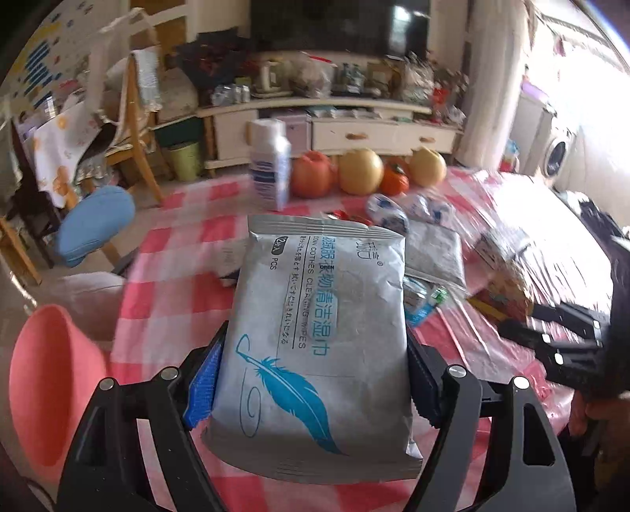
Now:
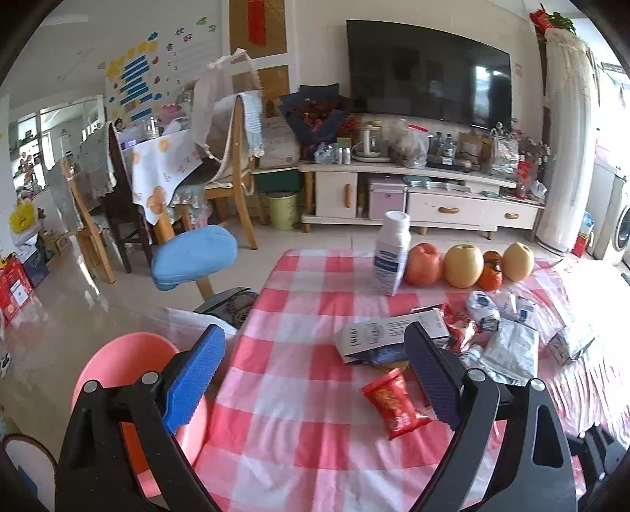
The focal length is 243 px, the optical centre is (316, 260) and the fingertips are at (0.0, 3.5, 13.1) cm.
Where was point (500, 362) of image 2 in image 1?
[413, 265]
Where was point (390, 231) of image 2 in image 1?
[261, 139]
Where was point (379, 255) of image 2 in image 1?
[255, 166]
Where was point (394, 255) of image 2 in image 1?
[270, 163]
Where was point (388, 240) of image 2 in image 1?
[260, 149]
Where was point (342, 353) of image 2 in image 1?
[218, 276]
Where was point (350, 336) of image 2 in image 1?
[223, 255]
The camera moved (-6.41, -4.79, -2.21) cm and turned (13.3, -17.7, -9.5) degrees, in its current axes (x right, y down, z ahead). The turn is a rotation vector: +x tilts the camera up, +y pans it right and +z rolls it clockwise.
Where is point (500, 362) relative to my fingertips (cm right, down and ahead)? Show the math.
Same point in image 1: (413, 265)
Lens distortion: too large to triangulate
Depth ≈ 22.1 cm
Right of the camera ≈ 23.4 cm
Down from the camera ≈ 13.0 cm
From the fingertips = (right, down, depth) - fingertips = (23.4, 13.0, 22.1) - (0.0, 3.5, 13.1) = (23.4, 9.5, 9.0) cm
If I closed now, would that point be between the fingertips? no
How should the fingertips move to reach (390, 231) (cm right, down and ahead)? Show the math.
Same point in image 1: (261, 139)
Lens distortion: too large to triangulate
Depth ≈ 33.9 cm
Right of the camera ≈ 10.6 cm
Down from the camera ≈ -4.2 cm
From the fingertips = (right, down, depth) - fingertips = (10.6, -4.2, 33.9) - (0.0, 3.5, 13.1) = (10.6, -7.7, 20.8) cm
If I closed now, would that point be between the fingertips? no
